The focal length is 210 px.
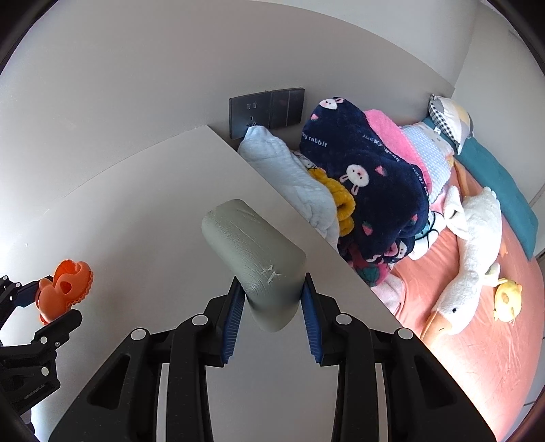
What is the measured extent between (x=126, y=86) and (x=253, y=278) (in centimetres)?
28.7

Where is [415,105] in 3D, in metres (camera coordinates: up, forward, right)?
(0.676, 0.798, 0.789)

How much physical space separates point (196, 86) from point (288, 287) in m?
0.306

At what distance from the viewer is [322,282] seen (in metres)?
0.179

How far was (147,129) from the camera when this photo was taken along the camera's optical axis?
24.4cm

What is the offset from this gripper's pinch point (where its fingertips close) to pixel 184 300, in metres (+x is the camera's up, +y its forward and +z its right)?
(-0.024, 0.028, -0.075)

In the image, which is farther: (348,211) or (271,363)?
(348,211)

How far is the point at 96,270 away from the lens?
156mm

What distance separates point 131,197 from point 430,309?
0.711 m

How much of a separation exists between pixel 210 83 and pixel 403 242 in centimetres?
44.4

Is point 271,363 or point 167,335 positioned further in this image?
point 271,363

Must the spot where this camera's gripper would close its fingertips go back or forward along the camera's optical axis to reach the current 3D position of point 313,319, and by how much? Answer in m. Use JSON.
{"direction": "back", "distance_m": 0.048}

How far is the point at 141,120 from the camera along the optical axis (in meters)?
0.227

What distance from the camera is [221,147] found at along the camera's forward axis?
27.3 cm

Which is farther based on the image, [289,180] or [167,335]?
[289,180]

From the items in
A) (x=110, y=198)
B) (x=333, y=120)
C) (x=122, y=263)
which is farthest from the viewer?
(x=333, y=120)

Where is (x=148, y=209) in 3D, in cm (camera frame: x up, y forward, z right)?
(2.2, 20.4, -13.8)

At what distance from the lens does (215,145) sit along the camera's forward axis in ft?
0.902

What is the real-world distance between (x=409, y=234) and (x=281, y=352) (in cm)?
30.2

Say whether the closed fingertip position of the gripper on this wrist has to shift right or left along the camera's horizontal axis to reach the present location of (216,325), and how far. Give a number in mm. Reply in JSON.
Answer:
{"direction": "left", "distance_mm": 23}

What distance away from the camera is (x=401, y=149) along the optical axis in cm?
34.4

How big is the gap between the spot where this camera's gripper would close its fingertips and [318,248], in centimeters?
8.3

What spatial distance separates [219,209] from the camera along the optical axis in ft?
0.365

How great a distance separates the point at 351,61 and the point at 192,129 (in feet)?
1.336

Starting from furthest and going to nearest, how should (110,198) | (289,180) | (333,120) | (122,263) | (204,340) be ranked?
(333,120) → (289,180) → (110,198) → (122,263) → (204,340)

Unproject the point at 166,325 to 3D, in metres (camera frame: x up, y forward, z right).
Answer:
(-0.080, 0.143, -0.087)

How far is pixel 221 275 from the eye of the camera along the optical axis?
6.85 inches
